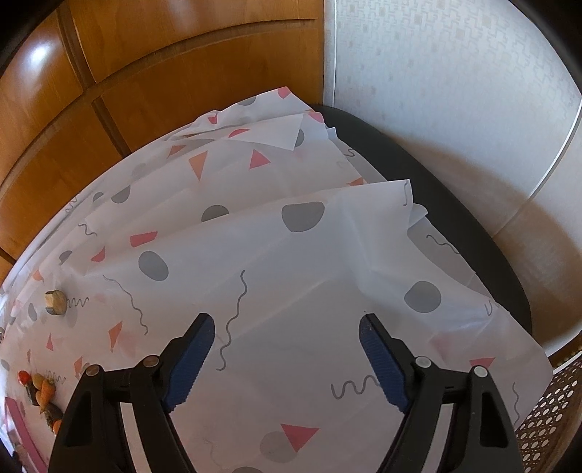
Q1. Work out how far the spot at pixel (180, 330) is from the camera's viewpoint. (in cm) Digits only.
A1. 17.0

Q2. Along the viewing direction, how far away is the spot at pixel (197, 84), in cm? Digits only.
A2. 24.9

Q3. How far is the white plastic tablecloth at (309, 255) from me, looking through this camera, in cm? Digits only.
A3. 17.0

Q4. Which is closer to where the photo was taken from, the spot at pixel (115, 362) or the spot at pixel (323, 132)?
A4. spot at pixel (115, 362)

Q5. What depth would a depth sensor at the camera report for the spot at pixel (111, 160), in cm? Digits only.
A5. 26.0

Q6. is the spot at pixel (326, 78) nearer to camera compared to the spot at pixel (305, 146)
(Y/N)
A6. N

